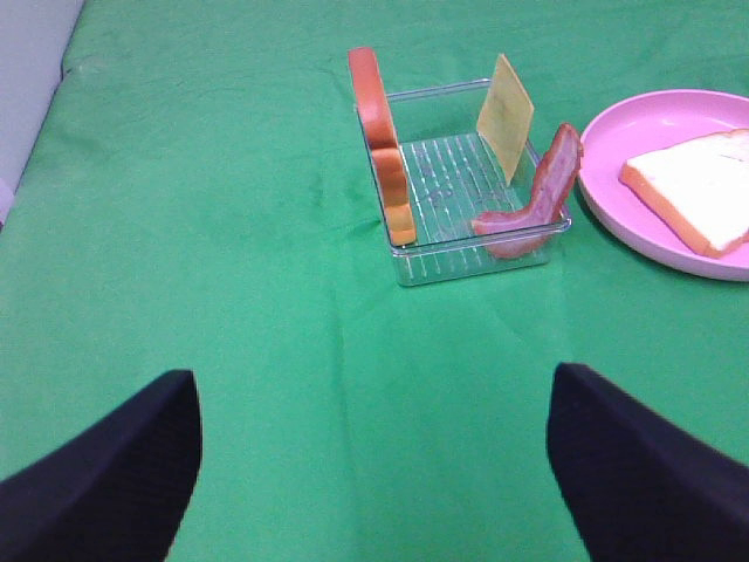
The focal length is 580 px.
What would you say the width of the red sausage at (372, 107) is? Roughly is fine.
19 mm
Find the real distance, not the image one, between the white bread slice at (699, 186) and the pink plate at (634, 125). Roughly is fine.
109 mm
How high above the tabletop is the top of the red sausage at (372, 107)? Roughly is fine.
136 mm
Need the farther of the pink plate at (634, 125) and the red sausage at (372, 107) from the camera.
the pink plate
